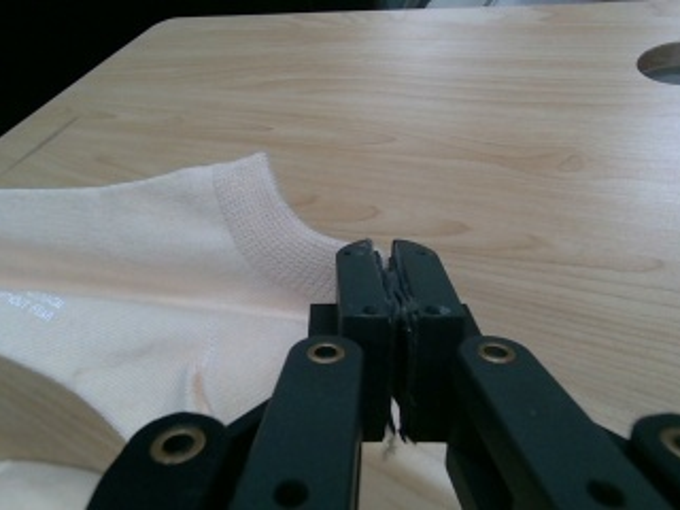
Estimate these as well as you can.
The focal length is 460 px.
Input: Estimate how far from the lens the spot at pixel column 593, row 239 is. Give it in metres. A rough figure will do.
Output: 0.21 metres.
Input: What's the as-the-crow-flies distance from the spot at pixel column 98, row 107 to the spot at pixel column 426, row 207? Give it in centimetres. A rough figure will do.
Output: 36 centimetres.
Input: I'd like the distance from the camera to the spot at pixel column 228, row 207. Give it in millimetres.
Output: 113 millimetres.
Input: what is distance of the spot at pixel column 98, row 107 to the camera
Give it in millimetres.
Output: 442 millimetres.
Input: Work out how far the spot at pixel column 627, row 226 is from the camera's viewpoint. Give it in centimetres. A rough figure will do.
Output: 21 centimetres.
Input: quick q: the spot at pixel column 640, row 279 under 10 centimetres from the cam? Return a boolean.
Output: False
